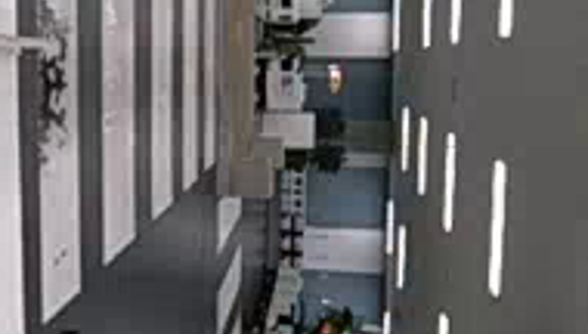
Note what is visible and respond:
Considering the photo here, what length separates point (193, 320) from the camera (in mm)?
5720

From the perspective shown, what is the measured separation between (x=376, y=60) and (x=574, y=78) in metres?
9.065

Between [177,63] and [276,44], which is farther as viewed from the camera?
[276,44]

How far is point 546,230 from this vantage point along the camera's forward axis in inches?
209.41

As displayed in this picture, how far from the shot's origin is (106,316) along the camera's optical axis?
330.7 centimetres

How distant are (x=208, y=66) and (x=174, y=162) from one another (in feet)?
5.252

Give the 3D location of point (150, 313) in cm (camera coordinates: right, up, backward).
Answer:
(-91.8, -92.7, -422.7)

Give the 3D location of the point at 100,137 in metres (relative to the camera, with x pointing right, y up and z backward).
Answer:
(-0.922, 0.139, -3.100)

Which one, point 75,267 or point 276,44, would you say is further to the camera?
point 276,44

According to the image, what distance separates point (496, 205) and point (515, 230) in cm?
50.9

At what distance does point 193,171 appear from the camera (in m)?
5.449

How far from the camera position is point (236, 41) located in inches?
278.92

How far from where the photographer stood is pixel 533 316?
5.565 meters

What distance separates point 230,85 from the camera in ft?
22.864

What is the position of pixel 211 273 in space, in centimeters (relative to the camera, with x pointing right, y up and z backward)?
(-82.5, -104.2, -663.6)

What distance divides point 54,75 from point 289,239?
1252.9 cm

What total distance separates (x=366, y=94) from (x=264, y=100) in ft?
15.264

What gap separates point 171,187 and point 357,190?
398.54 inches

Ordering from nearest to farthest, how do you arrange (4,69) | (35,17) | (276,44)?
(4,69), (35,17), (276,44)

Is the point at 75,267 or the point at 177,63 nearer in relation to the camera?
the point at 75,267

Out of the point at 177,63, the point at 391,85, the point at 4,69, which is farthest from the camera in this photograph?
the point at 391,85

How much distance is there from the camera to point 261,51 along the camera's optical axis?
9459 mm

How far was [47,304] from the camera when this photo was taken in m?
2.545
